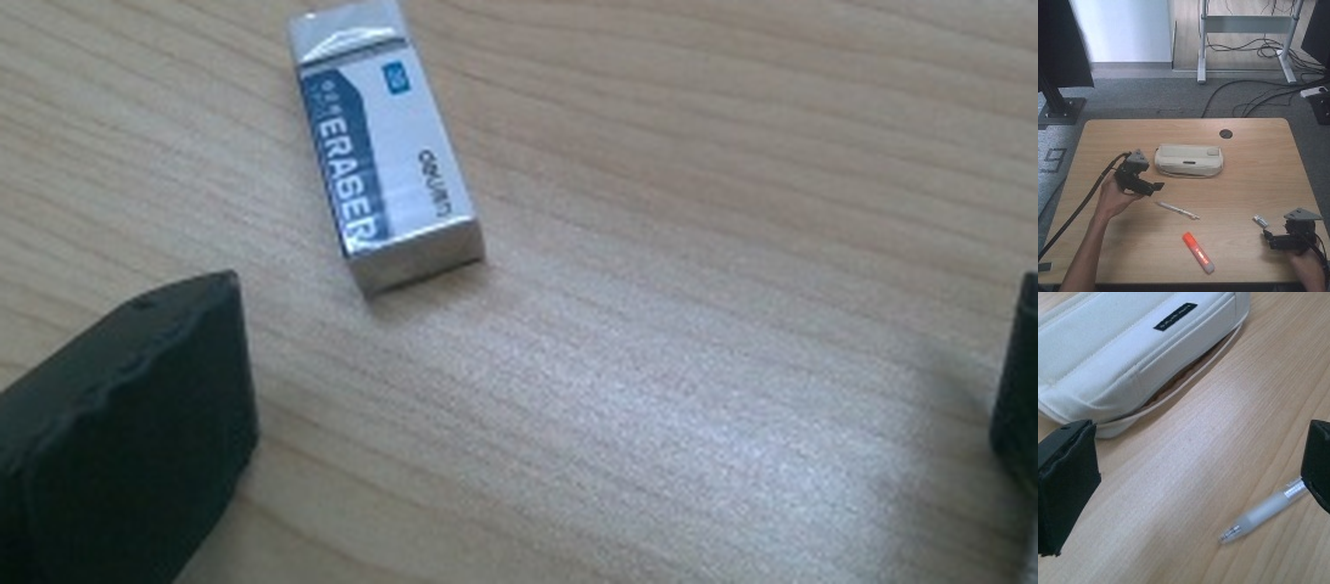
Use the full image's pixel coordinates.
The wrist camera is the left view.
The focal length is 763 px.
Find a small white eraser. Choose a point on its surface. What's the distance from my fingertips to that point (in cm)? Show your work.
Where the fingertips would meet: at (614, 299), depth ≈ 11.2 cm
Small white eraser: at (382, 140), depth ≈ 10.4 cm
Ahead = object depth − fingertip depth = 10.4 − 11.2 = -0.8 cm
Right of the fingertips ≈ -3.2 cm
Down from the fingertips ≈ -2.2 cm
Straight-line distance = √(ahead² + right² + down²) = √((-0.8)² + (-3.2)² + (-2.2)²) = 4.0 cm
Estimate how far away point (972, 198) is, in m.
0.11
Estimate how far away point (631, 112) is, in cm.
11.9
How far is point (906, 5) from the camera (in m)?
0.13
